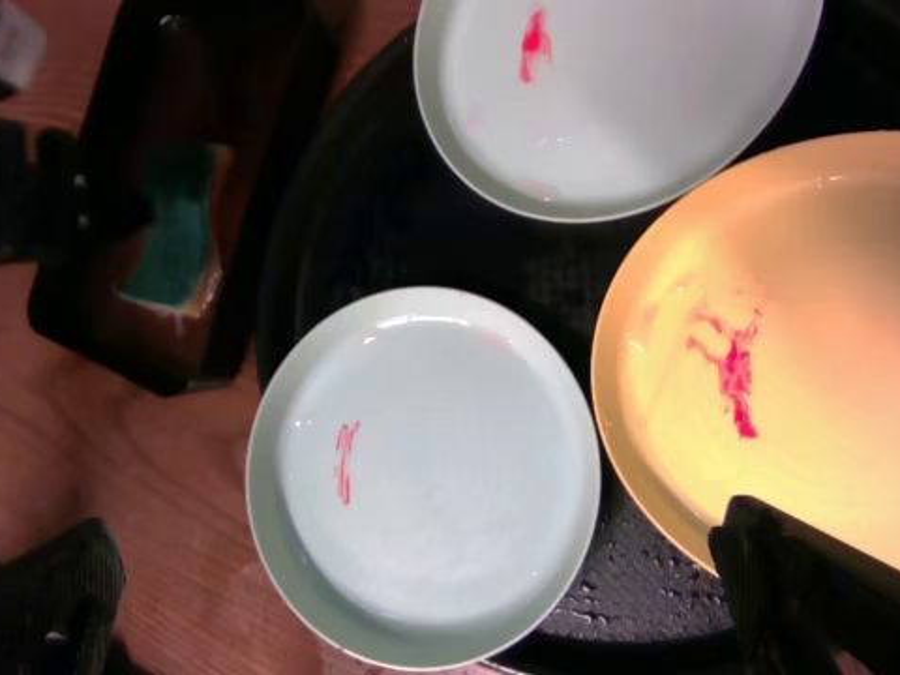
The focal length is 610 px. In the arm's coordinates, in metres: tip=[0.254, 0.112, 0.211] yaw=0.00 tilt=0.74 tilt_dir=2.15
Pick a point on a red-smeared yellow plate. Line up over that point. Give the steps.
Red-smeared yellow plate: at (820, 321)
Going straight down, the gripper lands at: (602, 483)
Error right in the image ≈ 0.089 m
Error up in the image ≈ 0.068 m
Image right, in the arm's axes = (cos(yaw), sin(yaw)) = (cos(0.00), sin(0.00)) = (1.000, 0.000)
Image up, in the arm's axes = (-sin(yaw), cos(yaw)) = (0.000, 1.000)
Move = error right · image right + error up · image up = 0.089 · (1.000, 0.000) + 0.068 · (0.000, 1.000) = (0.089, 0.068) m
Target = tip + move = (0.254, 0.112) + (0.089, 0.068) = (0.343, 0.180) m
Distance to move = √(0.089² + 0.068²) = 0.112 m
Lined up already (within 0.02 m)? 0.112 ≥ 0.02, so no
